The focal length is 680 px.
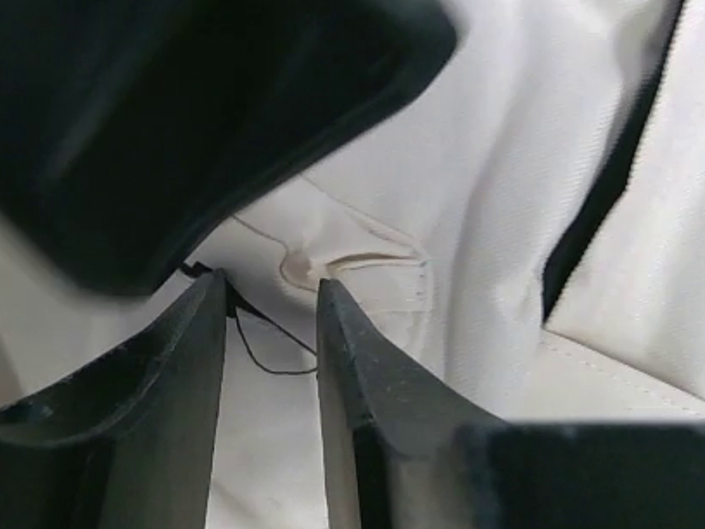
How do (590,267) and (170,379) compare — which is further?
(590,267)

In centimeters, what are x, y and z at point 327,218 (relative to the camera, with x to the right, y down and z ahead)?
(-0.7, -1.2, 17.4)

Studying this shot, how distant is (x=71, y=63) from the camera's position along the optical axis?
0.067m

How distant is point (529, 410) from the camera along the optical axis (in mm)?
178

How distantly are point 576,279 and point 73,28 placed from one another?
0.476ft

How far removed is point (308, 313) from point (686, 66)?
4.61 inches

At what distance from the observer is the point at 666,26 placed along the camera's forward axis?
0.178 m

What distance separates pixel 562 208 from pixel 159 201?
0.120m

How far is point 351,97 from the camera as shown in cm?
7.0

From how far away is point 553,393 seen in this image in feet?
0.589

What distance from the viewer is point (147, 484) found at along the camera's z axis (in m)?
0.075

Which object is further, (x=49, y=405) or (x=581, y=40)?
(x=581, y=40)

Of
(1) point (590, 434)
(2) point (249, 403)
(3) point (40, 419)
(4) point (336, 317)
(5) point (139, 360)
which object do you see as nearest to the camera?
(1) point (590, 434)

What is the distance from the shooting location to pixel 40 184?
79 mm

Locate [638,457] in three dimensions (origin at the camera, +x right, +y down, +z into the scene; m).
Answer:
(0.014, 0.009, 0.035)

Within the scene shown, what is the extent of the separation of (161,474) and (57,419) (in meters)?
0.016

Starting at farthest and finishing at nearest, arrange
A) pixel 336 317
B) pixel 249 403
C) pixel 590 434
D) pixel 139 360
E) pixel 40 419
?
pixel 249 403
pixel 336 317
pixel 139 360
pixel 40 419
pixel 590 434

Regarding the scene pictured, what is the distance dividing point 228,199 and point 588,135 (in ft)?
0.397

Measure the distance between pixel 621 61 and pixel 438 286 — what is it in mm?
75

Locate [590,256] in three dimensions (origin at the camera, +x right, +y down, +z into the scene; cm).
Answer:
(6.0, -0.2, 17.8)

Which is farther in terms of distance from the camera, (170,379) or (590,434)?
(170,379)

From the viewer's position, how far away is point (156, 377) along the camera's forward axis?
0.088 m

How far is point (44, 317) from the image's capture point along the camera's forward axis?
0.539ft
